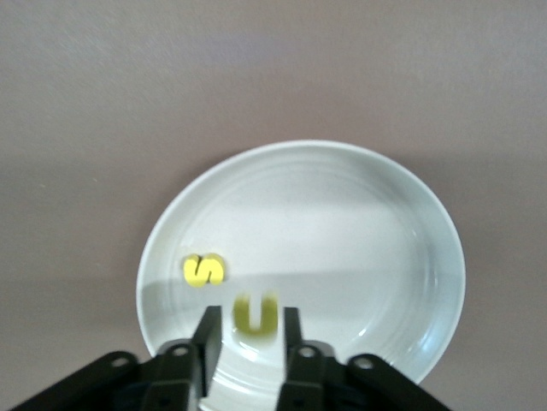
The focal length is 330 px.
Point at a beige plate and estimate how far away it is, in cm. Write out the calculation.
Position in the image: (360, 223)
Edges: (135, 303), (460, 241)
Size in the image = √((460 − 135)² + (303 − 241)²) = 331 px
Physical size ≈ 19.3 cm
Distance = focal length × physical size ÷ size in the image = 330 × 19.3 ÷ 331 = 19.2 cm
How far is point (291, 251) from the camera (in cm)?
21.3
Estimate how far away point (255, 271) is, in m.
0.21
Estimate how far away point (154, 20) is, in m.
0.18
